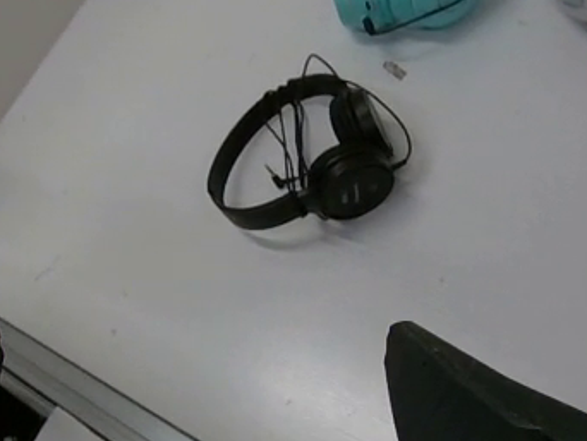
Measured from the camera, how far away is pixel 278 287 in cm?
58.6

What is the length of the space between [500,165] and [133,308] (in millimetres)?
353

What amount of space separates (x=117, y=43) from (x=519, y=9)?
0.50 m

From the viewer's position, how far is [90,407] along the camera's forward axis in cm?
60.1

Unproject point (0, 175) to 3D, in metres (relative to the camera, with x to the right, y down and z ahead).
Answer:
(-0.382, -0.059, 0.844)

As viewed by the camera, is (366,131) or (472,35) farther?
(472,35)

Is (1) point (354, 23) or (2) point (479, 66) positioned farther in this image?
(1) point (354, 23)

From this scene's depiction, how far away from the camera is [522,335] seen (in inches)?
19.10

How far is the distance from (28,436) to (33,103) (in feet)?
1.57

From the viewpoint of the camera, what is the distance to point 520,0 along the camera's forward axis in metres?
0.64

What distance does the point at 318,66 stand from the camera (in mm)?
703

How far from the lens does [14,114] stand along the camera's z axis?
905mm

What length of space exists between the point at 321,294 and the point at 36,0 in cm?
63.7

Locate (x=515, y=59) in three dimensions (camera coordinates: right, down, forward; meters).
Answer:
(0.189, -0.138, 0.608)

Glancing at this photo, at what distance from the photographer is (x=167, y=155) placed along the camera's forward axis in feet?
2.39

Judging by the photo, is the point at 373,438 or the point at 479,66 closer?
the point at 373,438

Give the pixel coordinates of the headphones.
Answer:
(313,158)

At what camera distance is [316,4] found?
753 mm
